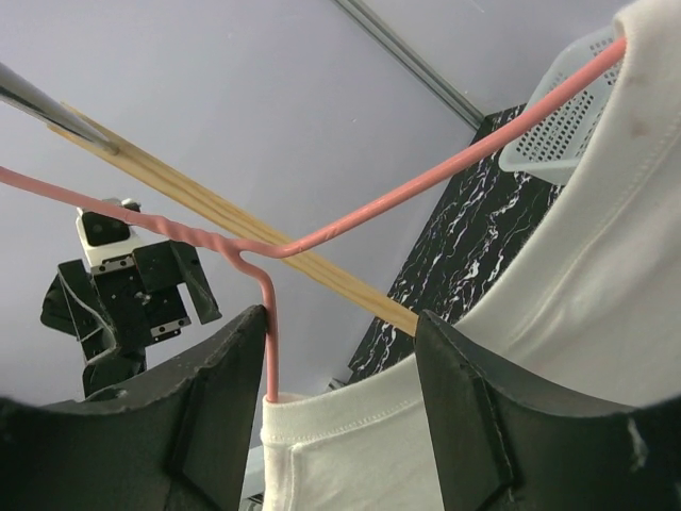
Where along the depth axis is the surface at (289, 468), counting from the camera, in cm? Tell me briefly.
19.1 cm or so.
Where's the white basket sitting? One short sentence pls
The white basket is on the black marbled surface.
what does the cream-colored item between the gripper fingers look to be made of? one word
Fabric
Does the camera see the surface at (503, 231) at a greater distance than the surface at (254, 256)?
No.
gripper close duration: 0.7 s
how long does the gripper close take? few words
0.7 s
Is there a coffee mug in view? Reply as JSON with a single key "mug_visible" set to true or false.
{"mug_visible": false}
Depth to the surface at (193, 51), please. [cm] Tell me briefly.
Its depth is about 80.7 cm.
How do the surface at (117, 154) and the t-shirt at (553, 330) compare, which is closer to the camera? Tell me briefly.
The t-shirt at (553, 330).
